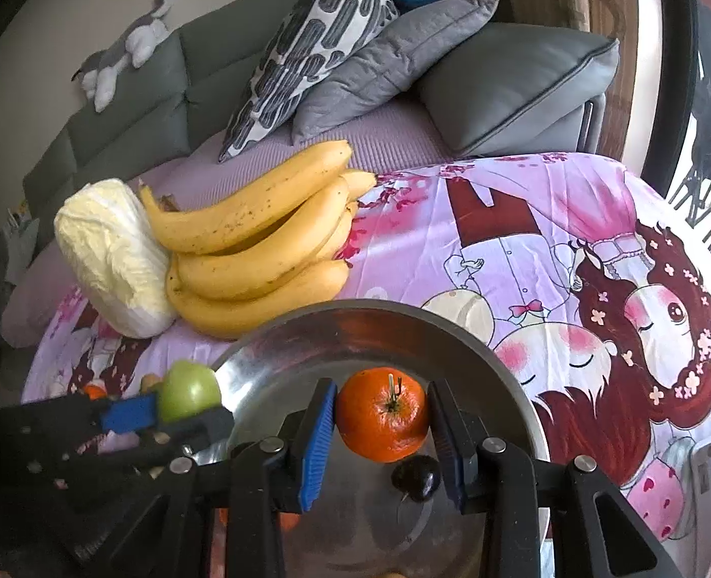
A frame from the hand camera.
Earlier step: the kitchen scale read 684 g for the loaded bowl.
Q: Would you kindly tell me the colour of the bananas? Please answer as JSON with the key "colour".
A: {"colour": "yellow"}
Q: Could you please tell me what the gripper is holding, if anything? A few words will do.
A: An orange mandarin
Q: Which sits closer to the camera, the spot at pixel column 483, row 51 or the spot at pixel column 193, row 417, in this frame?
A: spot at pixel column 193, row 417
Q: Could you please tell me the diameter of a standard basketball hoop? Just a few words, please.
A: 18 inches (about 46 cm)
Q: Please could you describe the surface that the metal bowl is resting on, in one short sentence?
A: The bowl is on a surface covered with a pink and lilac cloth printed with cartoon figures.
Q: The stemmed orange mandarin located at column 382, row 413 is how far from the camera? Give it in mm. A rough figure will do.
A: 106
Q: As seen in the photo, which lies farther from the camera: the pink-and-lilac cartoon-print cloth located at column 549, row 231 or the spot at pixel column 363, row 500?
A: pink-and-lilac cartoon-print cloth located at column 549, row 231
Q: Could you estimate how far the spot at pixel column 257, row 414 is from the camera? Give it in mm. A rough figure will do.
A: 209
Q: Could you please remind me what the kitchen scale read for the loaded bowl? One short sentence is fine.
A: The kitchen scale read 684 g for the loaded bowl.
